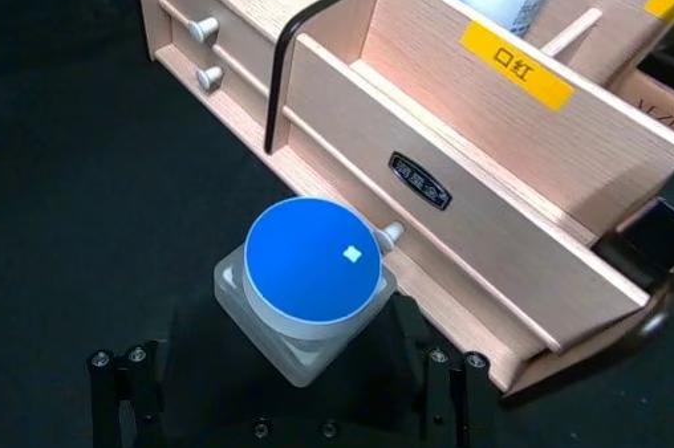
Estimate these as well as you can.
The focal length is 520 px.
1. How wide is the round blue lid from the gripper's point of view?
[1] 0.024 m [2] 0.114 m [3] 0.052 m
[3]
